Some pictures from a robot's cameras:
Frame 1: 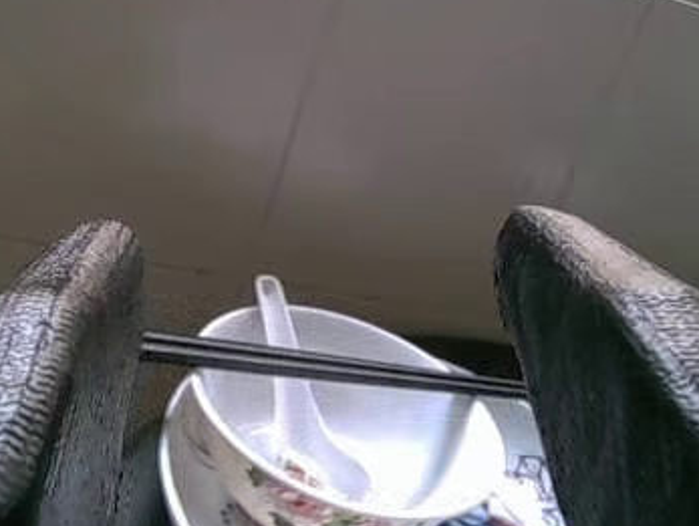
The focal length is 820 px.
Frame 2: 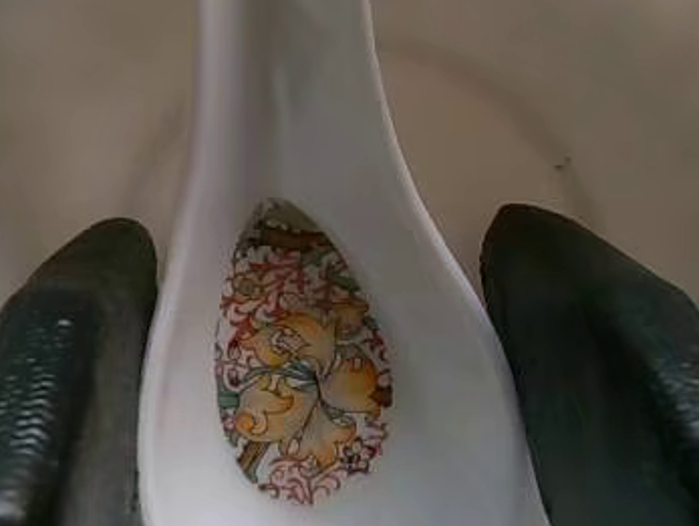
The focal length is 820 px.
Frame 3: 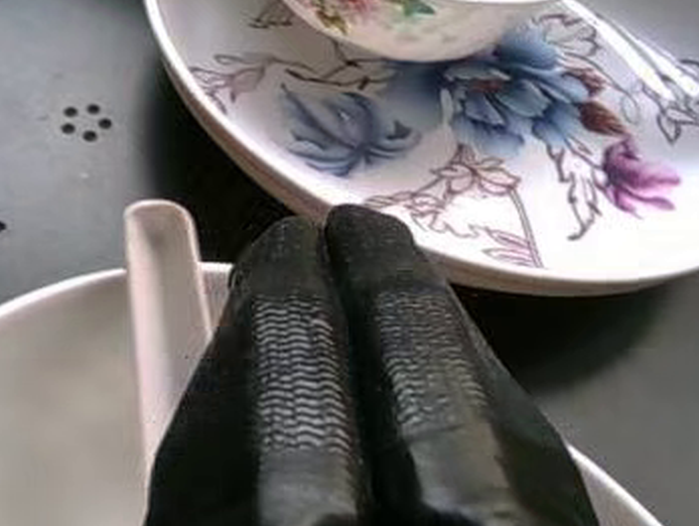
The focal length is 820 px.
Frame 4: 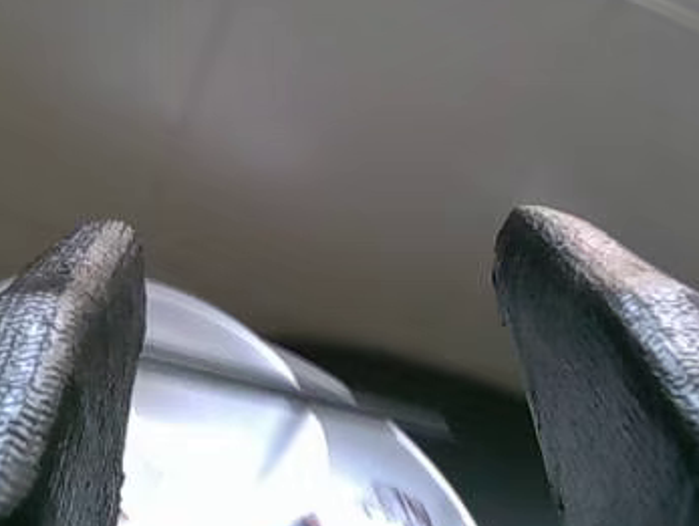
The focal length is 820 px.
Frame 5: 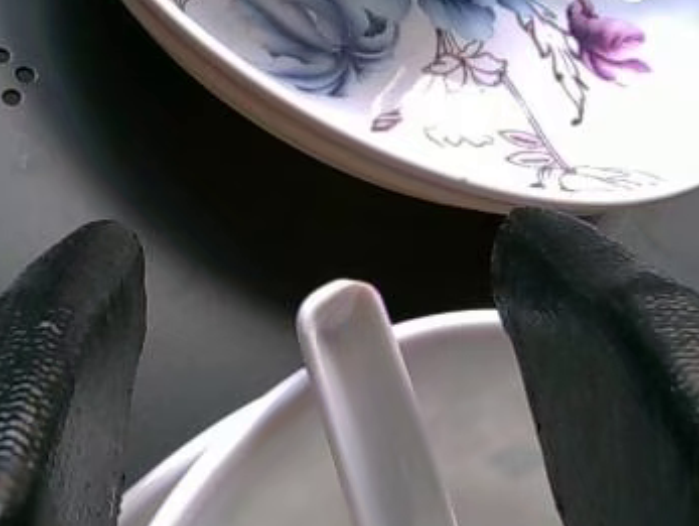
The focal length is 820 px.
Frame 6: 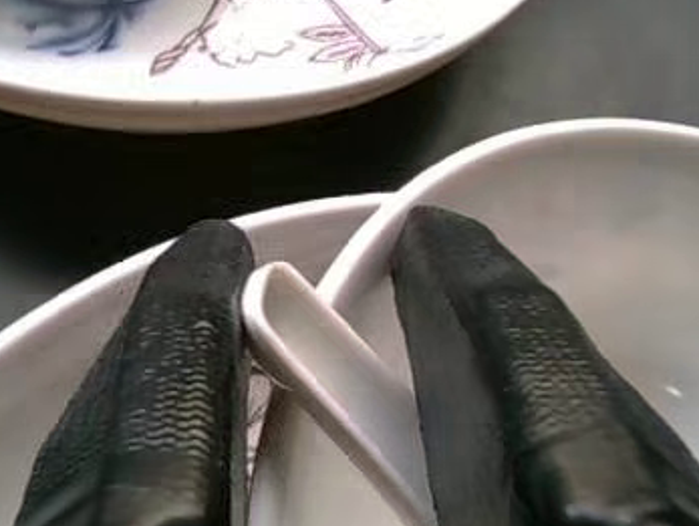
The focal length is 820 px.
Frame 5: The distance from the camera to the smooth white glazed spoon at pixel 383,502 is 112 millimeters.
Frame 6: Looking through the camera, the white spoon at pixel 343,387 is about 91 millimeters away.
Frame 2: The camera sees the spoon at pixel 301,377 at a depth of 106 millimeters.
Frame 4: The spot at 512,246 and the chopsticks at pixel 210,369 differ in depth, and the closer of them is the spot at 512,246.
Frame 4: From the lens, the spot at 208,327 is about 343 millimeters away.
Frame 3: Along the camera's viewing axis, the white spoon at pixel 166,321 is 134 millimeters out.
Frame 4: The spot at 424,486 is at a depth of 354 millimeters.
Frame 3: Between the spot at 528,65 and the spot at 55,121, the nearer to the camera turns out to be the spot at 55,121.
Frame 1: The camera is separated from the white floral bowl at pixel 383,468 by 370 millimeters.
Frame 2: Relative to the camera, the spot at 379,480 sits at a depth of 106 millimeters.
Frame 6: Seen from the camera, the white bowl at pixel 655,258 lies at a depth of 153 millimeters.
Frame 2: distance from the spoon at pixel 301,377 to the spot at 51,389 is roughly 46 millimeters
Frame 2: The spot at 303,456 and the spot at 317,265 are 26 millimeters apart.
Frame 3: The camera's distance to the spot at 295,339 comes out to 68 millimeters.
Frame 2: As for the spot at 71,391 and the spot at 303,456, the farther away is the spot at 303,456.
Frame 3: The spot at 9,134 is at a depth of 231 millimeters.
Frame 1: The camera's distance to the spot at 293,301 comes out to 541 millimeters.
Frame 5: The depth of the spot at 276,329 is 172 millimeters.
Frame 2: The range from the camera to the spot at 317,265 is 101 millimeters.
